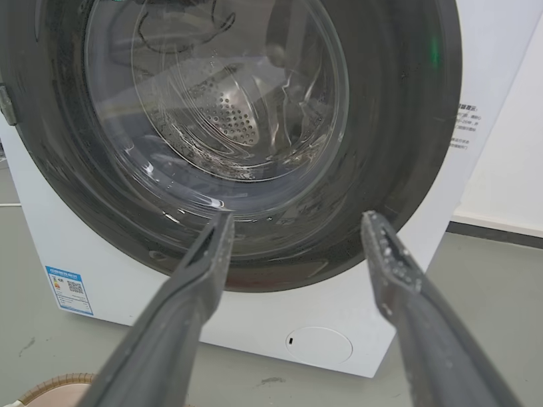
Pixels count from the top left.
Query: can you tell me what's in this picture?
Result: a gripper's two fingers are in front of a white front-loading washing machine with a big round dark-rimmed door, standing on a grey floor.
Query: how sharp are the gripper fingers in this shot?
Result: a bit blurry
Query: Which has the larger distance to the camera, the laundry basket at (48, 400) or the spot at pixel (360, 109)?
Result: the laundry basket at (48, 400)
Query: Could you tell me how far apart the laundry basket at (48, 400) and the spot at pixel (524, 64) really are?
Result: 113.0 cm
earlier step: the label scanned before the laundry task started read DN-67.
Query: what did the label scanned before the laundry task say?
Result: the label read DN-67.
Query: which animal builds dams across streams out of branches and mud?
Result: beavers build dams out of branches and mud.
